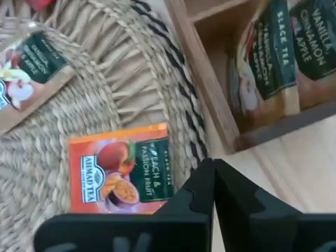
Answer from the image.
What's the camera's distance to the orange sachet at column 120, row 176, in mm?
Looks like 165mm.
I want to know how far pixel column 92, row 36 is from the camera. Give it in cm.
Somewhere near 19.4cm.
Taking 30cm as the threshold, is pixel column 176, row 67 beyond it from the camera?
Nope.
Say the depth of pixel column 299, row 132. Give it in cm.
The camera is 15.5cm from pixel column 299, row 132.
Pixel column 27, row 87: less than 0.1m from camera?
Nope.
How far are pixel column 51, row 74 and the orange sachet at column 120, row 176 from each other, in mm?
Looks like 100mm.
